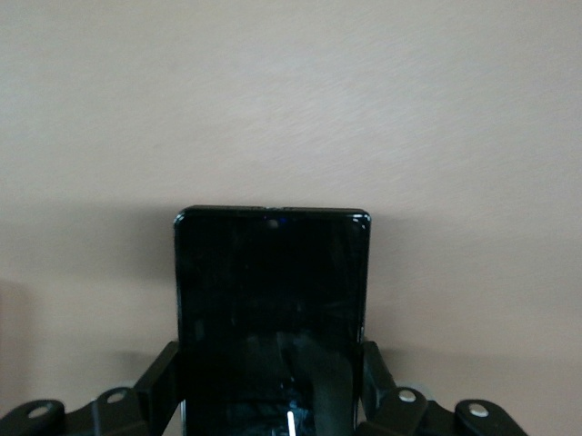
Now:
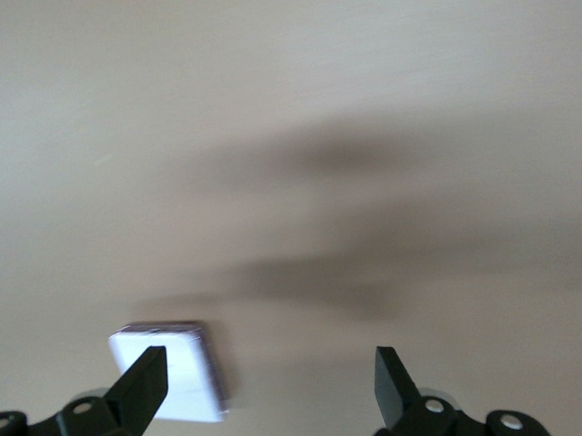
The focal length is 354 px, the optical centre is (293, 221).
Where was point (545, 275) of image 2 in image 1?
[563, 306]
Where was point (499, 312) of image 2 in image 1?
[494, 352]
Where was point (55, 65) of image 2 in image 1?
out of view
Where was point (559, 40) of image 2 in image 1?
out of view
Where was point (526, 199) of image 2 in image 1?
[564, 189]
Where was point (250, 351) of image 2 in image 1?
[89, 354]
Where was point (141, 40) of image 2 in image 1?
out of view
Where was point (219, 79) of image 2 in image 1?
out of view
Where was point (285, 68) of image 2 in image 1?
out of view
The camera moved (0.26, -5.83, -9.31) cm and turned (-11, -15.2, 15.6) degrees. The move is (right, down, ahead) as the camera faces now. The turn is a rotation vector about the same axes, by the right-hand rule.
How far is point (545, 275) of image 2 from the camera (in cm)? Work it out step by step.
In image 1: (563, 306)
Lens distortion: small
Without the rotation = (563, 306) rotated by (11, 15.2, -15.6) degrees = (759, 139)
Shift in x = 759 - 545 = 214 px
Pixels from centre = 759 - 293 = 466 px
Depth = (focal length · move right - pixels from centre · move ahead) / shift = (354 · 0.26 - 466 · (-9.31)) / 214 = (92.04 - (-4338.46)) / 214 = 4430.5 / 214 = 20.7 cm
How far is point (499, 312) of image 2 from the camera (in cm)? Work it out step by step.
In image 1: (494, 352)
Lens distortion: small
Without the rotation = (494, 352) rotated by (11, 15.2, -15.6) degrees = (657, 218)
Shift in x = 657 - 499 = 158 px
Pixels from centre = 657 - 293 = 364 px
Depth = (focal length · move right - pixels from centre · move ahead) / shift = (354 · 0.26 - 364 · (-9.31)) / 158 = (92.04 - (-3388.84)) / 158 = 3480.88 / 158 = 22.0 cm
